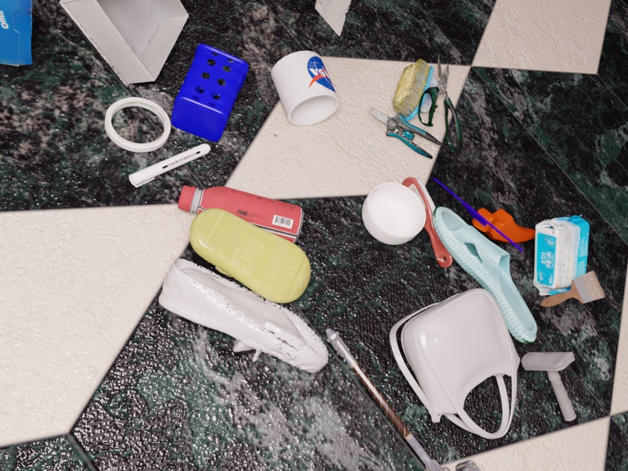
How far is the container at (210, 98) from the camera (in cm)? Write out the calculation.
Edges: (224, 51), (190, 133)
Physical size parallel to the image plane ≈ 14.0 cm
Size in pixels = sqrt((224 - 190)^2 + (133 - 51)^2) = 89 px
Focal length ≈ 660 px
Distance = focal length * physical size / size in pixels = 660 * 14.0 / 89 = 103.8 cm
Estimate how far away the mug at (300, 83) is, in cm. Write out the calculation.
Edges: (290, 53), (318, 122)
Physical size parallel to the image plane ≈ 12.8 cm
Size in pixels = sqrt((318 - 290)^2 + (122 - 53)^2) = 74 px
Distance = focal length * physical size / size in pixels = 660 * 12.8 / 74 = 114.2 cm
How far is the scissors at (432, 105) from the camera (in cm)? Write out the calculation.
Edges: (439, 56), (460, 150)
Physical size parallel to the image plane ≈ 18.7 cm
Size in pixels = sqrt((460 - 439)^2 + (150 - 56)^2) = 96 px
Distance = focal length * physical size / size in pixels = 660 * 18.7 / 96 = 128.6 cm
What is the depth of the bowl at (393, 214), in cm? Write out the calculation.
Edges: (361, 214), (426, 214)
Physical size parallel to the image plane ≈ 10.7 cm
Size in pixels = 426 - 361 = 65 px
Distance = focal length * physical size / size in pixels = 660 * 10.7 / 65 = 108.6 cm
